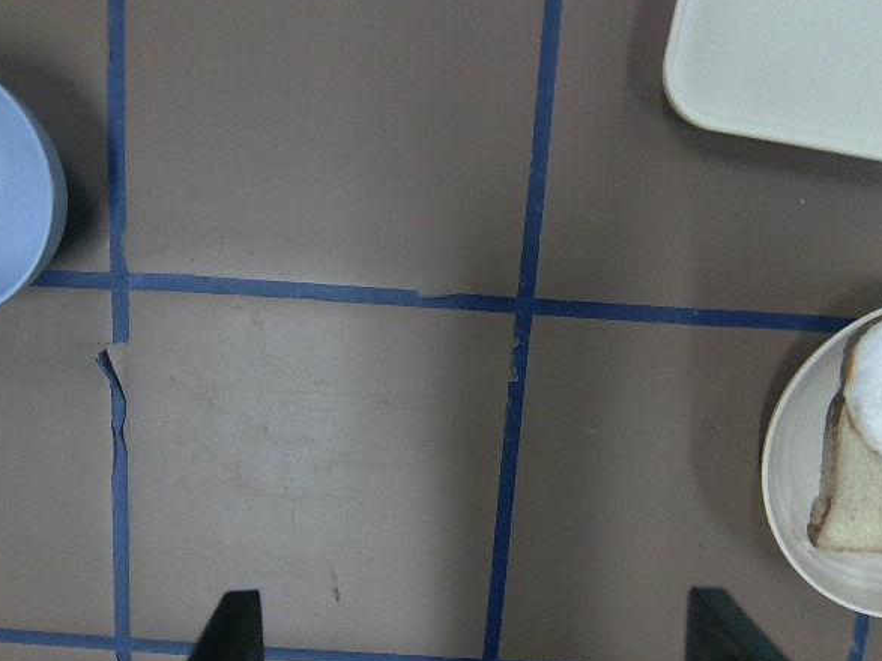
tcp to the bread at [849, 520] along the approach axis, how far
Report lengths in centimetres. Just the number.
25.4
tcp to the plate at [852, 579] along the approach axis, how far
Report lengths in centimetres. Just the number.
26.2
Where does the bread sit laterally compared with the fingertips? Report lengths in centimetres.
24.8 to the right
I need to line up with the plate at [852, 579]. How far sideways? Report lengths in centimetres.
25.8 to the right
